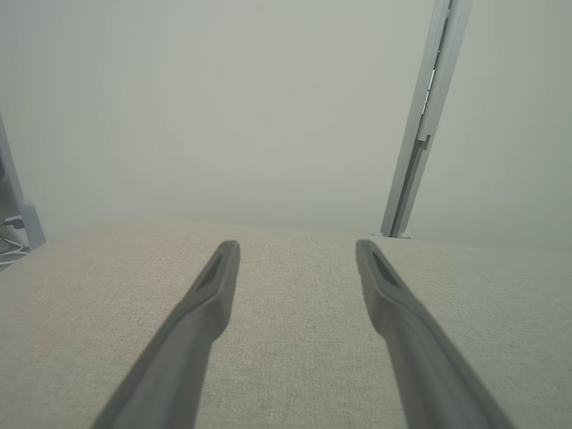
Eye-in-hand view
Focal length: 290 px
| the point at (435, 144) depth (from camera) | 68.3 centimeters |
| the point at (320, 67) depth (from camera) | 63.3 centimeters |
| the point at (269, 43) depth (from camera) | 62.1 centimeters |
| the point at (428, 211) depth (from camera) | 75.0 centimeters |
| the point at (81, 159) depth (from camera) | 74.2 centimeters |
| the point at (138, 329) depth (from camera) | 25.6 centimeters |
